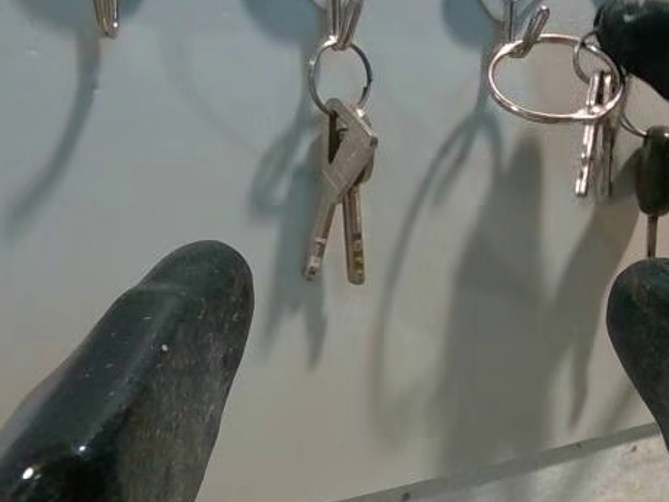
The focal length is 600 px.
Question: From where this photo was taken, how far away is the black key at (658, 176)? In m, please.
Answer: 0.20 meters.

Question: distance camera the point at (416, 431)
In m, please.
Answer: 0.22 meters.

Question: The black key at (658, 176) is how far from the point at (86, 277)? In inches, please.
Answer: 7 inches.

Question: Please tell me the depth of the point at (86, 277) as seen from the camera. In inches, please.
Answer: 7 inches.

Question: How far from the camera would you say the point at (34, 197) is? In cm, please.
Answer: 16 centimeters.

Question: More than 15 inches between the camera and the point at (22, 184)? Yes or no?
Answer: No.

